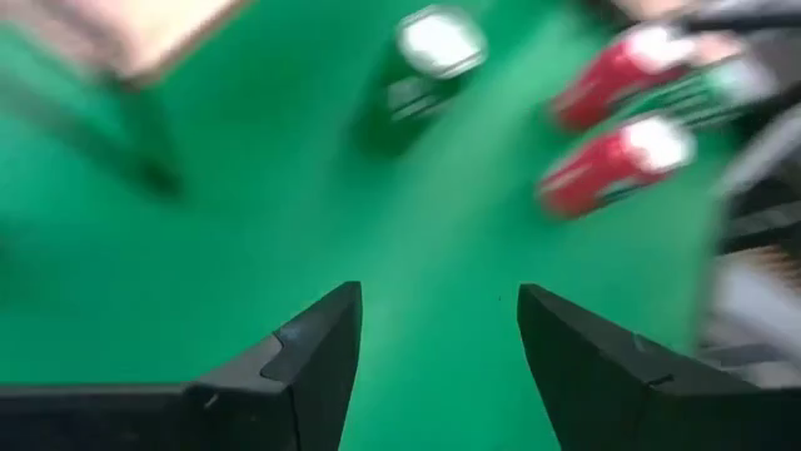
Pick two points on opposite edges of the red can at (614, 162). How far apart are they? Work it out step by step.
Physical size ~ 5.7 cm
Edges: (602, 136), (630, 194)
Size in pixels = sqrt((630 - 602)**2 + (194 - 136)**2) = 64 px
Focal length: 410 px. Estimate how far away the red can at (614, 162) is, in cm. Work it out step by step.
Depth = focal length * physical size / size in pixels = 410 * 5.7 / 64 = 36.5 cm
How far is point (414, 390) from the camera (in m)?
0.334
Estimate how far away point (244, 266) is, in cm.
31.6
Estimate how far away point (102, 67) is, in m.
0.181
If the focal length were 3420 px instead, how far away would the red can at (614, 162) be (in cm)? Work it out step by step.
Depth = focal length * physical size / size in pixels = 3420 * 5.7 / 64 = 304.6 cm
